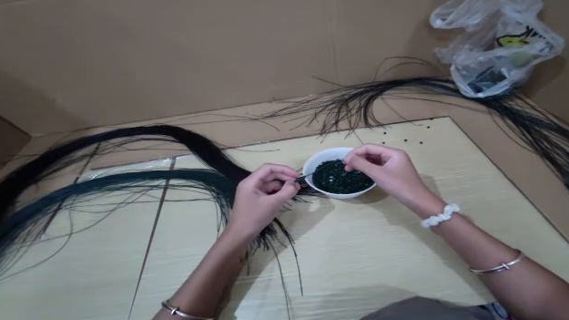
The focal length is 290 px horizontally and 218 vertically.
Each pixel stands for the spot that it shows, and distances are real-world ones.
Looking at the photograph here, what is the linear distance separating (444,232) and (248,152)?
371 millimetres

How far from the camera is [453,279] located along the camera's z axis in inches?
12.21

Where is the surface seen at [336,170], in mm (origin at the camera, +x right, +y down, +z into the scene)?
(87, 23, 465)

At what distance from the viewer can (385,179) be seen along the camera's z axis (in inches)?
12.69

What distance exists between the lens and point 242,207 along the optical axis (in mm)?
344

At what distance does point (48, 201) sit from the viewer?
0.549 metres

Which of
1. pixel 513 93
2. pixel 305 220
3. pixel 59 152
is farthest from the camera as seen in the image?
pixel 59 152

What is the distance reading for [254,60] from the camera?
22.99 inches

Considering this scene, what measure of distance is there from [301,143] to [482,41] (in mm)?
468

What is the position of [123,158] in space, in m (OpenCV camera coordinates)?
(-0.306, -0.004, 0.600)

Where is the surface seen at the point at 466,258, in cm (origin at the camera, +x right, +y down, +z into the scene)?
(20.4, 14.6, 29.3)

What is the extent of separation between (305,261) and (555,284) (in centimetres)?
26.3

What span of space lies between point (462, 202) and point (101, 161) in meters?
0.654

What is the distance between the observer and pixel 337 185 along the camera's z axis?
43.8 cm

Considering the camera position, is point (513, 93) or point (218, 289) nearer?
point (218, 289)

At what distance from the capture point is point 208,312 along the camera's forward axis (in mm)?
314

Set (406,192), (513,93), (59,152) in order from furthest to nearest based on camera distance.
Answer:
(59,152), (513,93), (406,192)

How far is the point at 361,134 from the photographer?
53.3 centimetres

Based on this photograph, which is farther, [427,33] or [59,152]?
[59,152]

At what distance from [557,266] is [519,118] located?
1.160ft

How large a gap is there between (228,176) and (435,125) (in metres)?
0.408

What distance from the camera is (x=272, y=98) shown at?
0.669m
